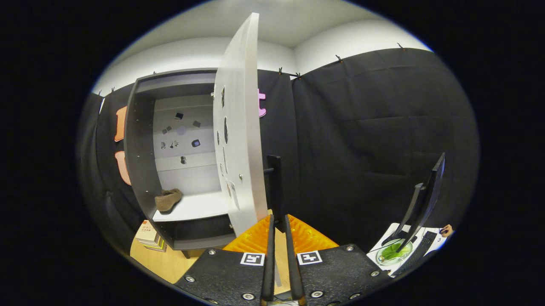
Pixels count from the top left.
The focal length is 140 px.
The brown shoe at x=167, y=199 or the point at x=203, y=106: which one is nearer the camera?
That's the brown shoe at x=167, y=199.
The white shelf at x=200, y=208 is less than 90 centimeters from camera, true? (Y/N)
Y.
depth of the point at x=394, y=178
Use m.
Roughly 0.562 meters.
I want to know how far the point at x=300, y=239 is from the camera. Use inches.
Looks like 3.5 inches.
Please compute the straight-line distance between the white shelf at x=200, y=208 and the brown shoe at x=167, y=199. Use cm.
~14.2 centimeters
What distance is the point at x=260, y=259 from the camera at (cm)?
The depth is 6.0 centimeters.
